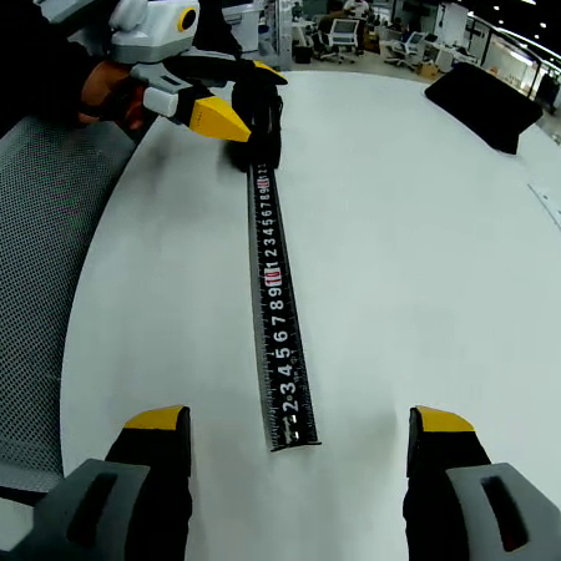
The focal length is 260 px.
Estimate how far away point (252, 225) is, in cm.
19.8
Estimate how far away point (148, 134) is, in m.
0.307
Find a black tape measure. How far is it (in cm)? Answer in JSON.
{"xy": [278, 343], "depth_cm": 14.9}
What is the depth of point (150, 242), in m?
0.196
